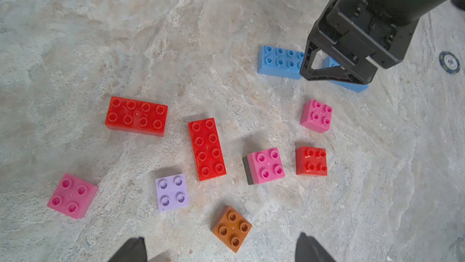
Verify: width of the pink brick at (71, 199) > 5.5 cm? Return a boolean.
False
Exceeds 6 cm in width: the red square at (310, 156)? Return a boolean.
False
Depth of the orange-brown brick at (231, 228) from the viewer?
Around 25.6 cm
